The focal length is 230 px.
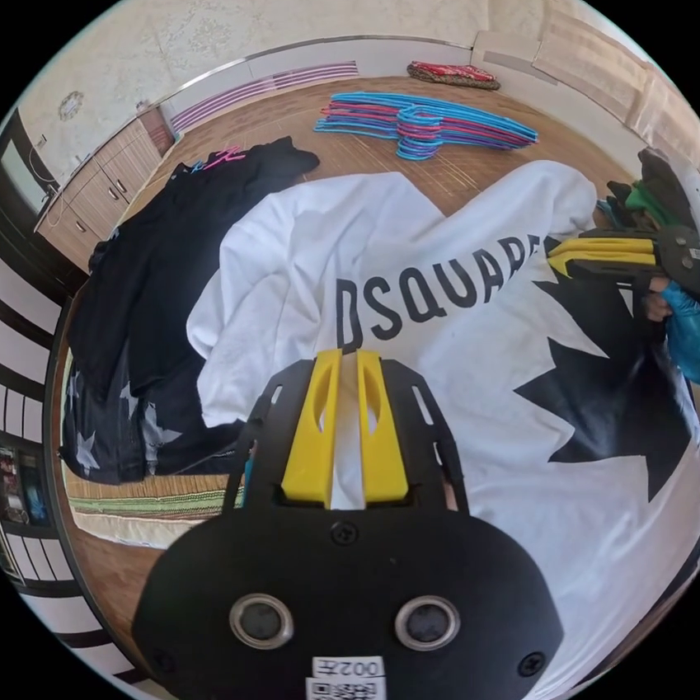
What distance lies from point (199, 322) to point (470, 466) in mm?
212

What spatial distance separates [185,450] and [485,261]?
0.311 meters

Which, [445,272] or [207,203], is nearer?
[445,272]

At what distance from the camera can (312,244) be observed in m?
0.162

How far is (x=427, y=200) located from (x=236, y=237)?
0.178 m

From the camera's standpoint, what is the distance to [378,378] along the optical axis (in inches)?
3.96

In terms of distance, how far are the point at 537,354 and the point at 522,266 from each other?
98 mm

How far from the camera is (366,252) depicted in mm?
182

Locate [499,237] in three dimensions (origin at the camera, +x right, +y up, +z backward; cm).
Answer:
(13.8, 10.4, -17.5)

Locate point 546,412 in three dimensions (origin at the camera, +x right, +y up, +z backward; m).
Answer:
(0.151, -0.048, -0.137)

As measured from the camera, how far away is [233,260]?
157 mm

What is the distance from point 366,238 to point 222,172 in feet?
1.095

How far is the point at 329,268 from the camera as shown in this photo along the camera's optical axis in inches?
6.68

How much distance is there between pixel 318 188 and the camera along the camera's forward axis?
0.161 metres

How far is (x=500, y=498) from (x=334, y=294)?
19.4 centimetres

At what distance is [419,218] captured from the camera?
0.188 m

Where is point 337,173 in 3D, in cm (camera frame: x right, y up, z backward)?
(-2.0, 27.0, -29.8)

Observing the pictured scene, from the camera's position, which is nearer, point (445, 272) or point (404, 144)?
point (445, 272)

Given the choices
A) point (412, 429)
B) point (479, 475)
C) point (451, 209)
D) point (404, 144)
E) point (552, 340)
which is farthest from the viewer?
point (404, 144)

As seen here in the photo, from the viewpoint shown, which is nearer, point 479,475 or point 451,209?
point 479,475

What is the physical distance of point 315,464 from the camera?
6.8 cm

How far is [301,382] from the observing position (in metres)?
0.099

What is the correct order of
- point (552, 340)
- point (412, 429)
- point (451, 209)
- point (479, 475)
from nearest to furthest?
point (412, 429) < point (479, 475) < point (552, 340) < point (451, 209)
